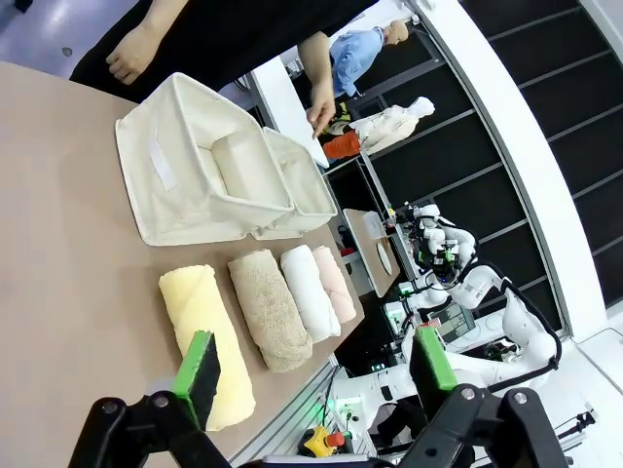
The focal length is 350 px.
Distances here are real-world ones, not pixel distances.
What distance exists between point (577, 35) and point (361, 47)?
10.473ft

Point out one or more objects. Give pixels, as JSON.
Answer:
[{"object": "yellow towel", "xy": [226, 363]}]

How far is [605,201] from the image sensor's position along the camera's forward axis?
9.972 feet

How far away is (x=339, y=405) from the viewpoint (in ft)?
3.349

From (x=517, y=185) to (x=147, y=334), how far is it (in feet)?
13.838

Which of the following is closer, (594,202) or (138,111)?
(138,111)

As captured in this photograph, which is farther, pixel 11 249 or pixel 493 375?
pixel 493 375

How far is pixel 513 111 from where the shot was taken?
3399 mm

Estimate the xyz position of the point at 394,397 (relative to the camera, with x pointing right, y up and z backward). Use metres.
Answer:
(0.260, -0.487, -0.997)

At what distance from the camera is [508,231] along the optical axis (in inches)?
150.40

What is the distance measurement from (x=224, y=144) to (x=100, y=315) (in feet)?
1.480

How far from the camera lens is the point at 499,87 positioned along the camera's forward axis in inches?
134.75

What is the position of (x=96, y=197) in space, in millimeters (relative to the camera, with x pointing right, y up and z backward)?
(-281, 55, -404)

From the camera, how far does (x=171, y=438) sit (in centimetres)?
8.3

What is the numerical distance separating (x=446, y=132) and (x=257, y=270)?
404.0 centimetres

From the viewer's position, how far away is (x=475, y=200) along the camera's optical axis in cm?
395.1

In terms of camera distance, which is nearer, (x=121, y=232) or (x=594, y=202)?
(x=121, y=232)

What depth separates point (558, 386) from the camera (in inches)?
107.74
